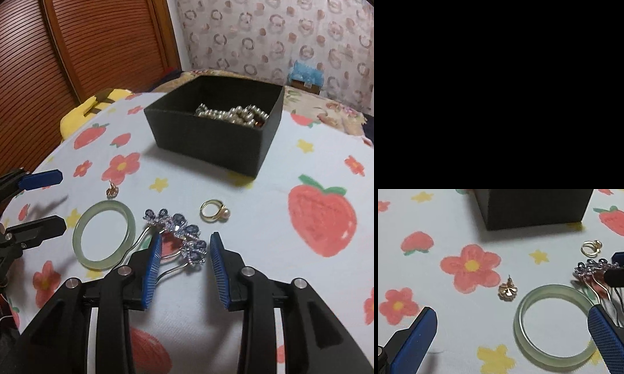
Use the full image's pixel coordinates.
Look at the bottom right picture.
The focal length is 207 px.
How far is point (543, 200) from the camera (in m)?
0.22
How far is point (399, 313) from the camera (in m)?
0.14
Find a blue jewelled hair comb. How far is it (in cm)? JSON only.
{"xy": [594, 270], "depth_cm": 19.2}
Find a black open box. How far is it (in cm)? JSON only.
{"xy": [530, 191], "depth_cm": 20.5}
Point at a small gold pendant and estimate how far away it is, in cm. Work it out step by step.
Position in the image: (508, 291)
Opposite edges: (500, 299), (514, 284)
Span in the image = √((514 − 500)² + (299 − 284)²) = 21 px
True span ≈ 1.8 cm
Distance = focal length × true span / span in the image = 207 × 1.8 / 21 = 17.7 cm
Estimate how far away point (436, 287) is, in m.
0.17
